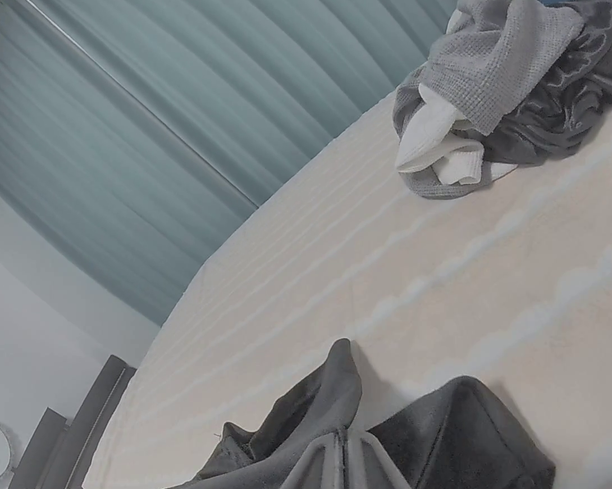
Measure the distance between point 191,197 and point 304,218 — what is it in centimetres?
137.5

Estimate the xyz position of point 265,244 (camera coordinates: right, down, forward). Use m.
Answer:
(-0.096, 0.000, 0.701)

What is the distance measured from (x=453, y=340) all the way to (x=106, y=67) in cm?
202.6

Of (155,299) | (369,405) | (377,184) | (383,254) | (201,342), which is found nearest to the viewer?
(369,405)

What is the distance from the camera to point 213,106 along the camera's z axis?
1.461m

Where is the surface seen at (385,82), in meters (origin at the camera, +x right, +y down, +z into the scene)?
(0.368, -0.800, 1.307)

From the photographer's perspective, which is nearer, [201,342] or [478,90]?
[478,90]

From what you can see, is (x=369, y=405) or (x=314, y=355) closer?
(x=369, y=405)

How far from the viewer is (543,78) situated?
0.165 meters

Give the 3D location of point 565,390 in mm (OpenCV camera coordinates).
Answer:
(109, 59, 84)

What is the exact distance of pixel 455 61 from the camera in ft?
0.604

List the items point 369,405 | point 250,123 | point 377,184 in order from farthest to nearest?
point 250,123 → point 377,184 → point 369,405

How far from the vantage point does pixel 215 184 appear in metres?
1.690

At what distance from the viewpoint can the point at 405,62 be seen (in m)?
1.249

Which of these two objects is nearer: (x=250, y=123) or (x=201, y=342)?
(x=201, y=342)

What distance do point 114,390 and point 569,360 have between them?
8.587 feet

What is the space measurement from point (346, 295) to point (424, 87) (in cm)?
20.7

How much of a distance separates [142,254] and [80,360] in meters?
0.983

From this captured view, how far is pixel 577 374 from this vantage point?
0.276 ft

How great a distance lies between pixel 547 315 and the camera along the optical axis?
114 mm

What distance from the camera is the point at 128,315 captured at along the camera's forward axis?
2290 millimetres

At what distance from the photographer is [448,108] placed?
200 millimetres

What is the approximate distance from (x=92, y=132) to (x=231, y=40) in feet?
3.411
